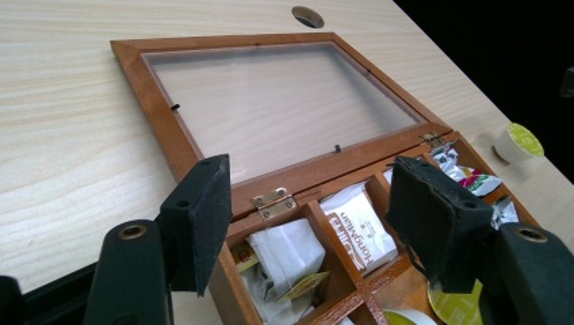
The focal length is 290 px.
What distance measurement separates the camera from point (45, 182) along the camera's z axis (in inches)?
7.18

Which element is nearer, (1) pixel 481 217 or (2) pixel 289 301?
(1) pixel 481 217

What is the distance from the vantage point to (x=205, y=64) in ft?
0.940

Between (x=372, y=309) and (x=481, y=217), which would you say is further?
(x=372, y=309)

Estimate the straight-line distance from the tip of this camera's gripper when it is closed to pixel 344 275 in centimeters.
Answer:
8.3

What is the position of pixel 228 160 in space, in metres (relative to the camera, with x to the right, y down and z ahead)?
(-0.020, -0.001, 0.098)

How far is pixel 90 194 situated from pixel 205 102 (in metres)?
0.118

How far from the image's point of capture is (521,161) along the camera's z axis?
14.93 inches

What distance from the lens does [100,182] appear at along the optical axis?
0.194 meters

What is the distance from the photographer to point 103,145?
0.682 ft

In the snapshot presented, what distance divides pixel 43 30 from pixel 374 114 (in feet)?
1.063

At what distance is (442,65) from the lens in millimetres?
480

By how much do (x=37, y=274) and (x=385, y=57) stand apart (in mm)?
442

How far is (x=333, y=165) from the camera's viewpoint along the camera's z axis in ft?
0.691

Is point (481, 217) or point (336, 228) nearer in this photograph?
point (481, 217)

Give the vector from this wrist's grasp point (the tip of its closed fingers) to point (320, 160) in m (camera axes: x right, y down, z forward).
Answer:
(0.014, -0.009, 0.098)

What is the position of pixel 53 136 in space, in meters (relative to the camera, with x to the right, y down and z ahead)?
(-0.160, -0.018, 0.199)

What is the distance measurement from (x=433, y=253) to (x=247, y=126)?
21.0 cm

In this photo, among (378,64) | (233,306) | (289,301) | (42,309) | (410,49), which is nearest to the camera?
(42,309)

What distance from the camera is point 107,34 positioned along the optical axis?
26.4 cm

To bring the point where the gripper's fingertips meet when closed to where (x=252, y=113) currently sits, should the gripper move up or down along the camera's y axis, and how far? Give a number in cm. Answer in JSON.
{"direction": "up", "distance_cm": 5.4}

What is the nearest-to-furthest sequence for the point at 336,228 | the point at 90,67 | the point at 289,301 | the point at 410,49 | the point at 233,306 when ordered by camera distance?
1. the point at 233,306
2. the point at 289,301
3. the point at 336,228
4. the point at 90,67
5. the point at 410,49

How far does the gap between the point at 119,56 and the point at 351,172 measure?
20.3 cm

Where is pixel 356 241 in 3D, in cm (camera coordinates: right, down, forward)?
(4.7, 5.3, 19.9)

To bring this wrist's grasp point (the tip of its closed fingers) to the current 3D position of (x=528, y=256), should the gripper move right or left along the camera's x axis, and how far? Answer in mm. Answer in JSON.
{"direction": "right", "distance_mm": 38}

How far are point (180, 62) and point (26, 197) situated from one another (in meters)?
0.158

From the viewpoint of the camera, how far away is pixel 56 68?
227 mm
